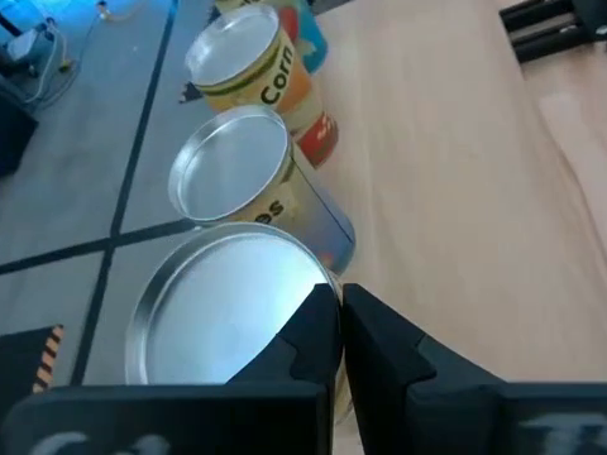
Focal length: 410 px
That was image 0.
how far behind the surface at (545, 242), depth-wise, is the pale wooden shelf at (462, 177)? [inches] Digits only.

1.4

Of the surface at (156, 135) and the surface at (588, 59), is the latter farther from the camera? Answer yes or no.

no

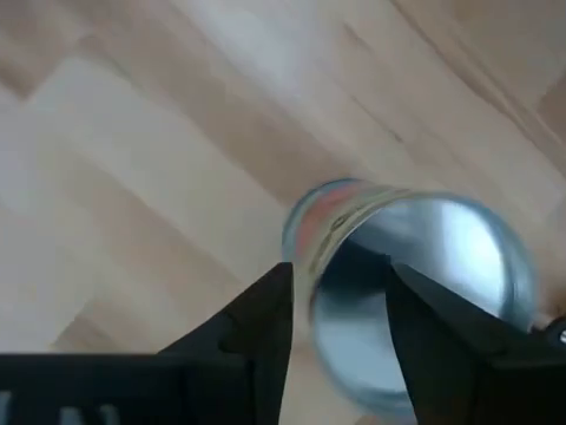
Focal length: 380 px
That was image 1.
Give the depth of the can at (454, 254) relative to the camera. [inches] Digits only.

4.5

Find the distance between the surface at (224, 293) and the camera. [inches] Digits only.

7.8

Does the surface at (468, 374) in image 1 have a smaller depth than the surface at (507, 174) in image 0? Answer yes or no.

yes

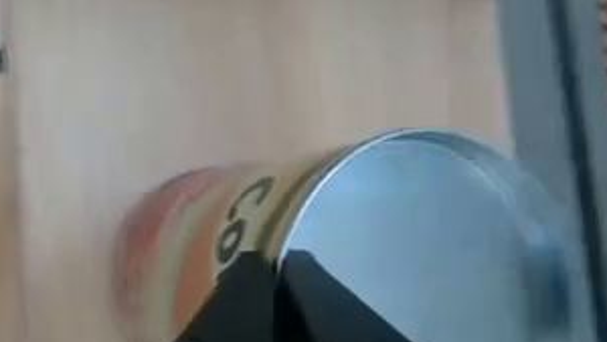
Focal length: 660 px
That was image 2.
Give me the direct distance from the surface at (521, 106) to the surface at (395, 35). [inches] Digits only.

61.4

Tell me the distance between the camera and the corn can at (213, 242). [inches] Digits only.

5.2

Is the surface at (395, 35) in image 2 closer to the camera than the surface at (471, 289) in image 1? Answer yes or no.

no

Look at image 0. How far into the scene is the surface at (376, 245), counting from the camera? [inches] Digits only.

9.5

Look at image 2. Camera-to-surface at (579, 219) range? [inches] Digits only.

70.7

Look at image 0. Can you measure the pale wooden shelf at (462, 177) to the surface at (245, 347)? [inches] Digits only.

6.9

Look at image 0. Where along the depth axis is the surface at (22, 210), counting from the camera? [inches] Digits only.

93.2

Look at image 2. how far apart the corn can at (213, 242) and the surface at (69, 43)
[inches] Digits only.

3.5

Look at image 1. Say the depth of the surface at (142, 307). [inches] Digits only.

7.8

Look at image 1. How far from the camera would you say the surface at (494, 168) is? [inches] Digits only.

7.9

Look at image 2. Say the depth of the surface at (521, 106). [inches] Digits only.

67.8

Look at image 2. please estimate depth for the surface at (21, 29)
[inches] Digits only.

7.0

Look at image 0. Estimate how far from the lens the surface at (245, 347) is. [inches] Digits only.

4.6

